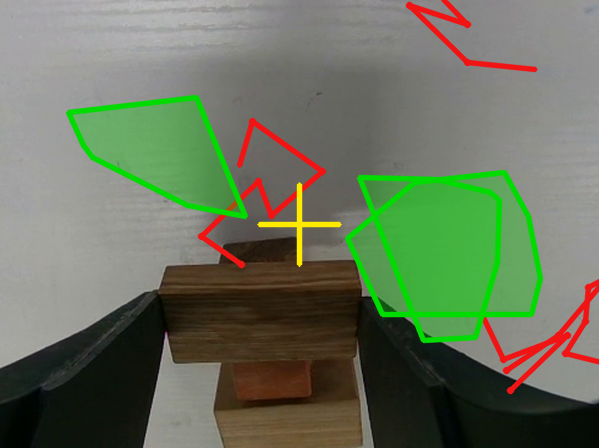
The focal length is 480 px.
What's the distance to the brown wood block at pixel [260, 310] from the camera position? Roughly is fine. about 14 cm
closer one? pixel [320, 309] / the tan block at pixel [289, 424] pixel [320, 309]
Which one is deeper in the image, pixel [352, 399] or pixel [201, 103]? pixel [352, 399]
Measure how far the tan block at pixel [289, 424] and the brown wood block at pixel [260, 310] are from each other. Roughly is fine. about 8 cm
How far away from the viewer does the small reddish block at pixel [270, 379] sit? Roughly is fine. about 18 cm
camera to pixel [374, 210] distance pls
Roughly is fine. about 18 cm
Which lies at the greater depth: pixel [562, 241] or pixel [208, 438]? pixel [208, 438]
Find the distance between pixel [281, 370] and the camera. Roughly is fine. about 18 cm
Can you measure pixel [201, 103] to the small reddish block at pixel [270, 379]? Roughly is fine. about 10 cm
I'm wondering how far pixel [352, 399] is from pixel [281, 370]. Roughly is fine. about 3 cm
